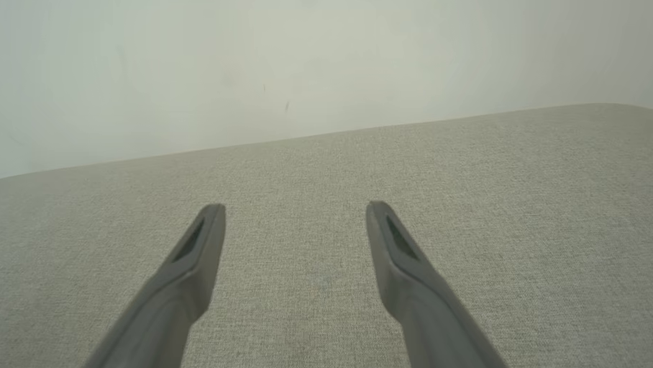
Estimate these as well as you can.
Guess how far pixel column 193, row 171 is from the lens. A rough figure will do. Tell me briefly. I'd estimate 17 inches.
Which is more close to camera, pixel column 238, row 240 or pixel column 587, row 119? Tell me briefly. Pixel column 238, row 240, it seems.
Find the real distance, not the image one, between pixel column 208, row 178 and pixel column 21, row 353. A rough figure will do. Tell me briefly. Somewhere around 9 inches.
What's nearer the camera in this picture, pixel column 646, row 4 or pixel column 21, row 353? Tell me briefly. pixel column 21, row 353
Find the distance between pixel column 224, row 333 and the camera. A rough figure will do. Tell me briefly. Its depth is about 8 inches.
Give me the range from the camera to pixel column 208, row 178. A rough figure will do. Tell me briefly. Somewhere near 15 inches.
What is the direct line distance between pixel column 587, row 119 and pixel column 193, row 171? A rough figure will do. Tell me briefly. I'd say 18 inches.
